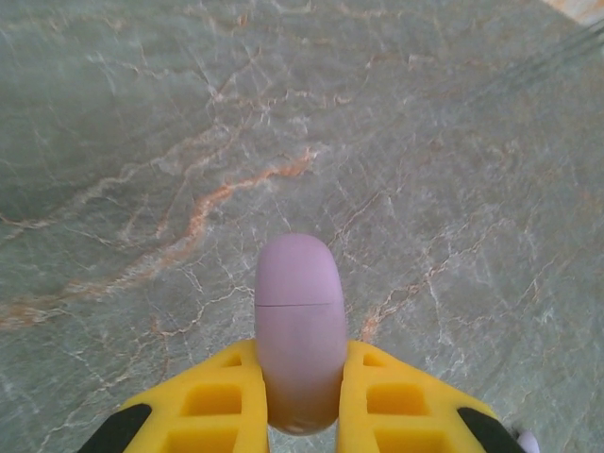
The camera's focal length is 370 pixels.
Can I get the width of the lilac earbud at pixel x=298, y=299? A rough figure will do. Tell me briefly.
To grasp the lilac earbud at pixel x=298, y=299, the gripper must open about 2 cm.
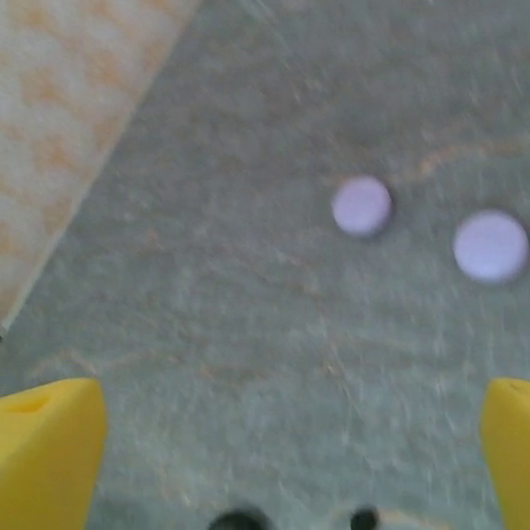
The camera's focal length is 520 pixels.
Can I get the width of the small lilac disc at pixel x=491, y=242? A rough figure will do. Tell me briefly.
To grasp the small lilac disc at pixel x=491, y=242, the gripper must open about 5 cm.
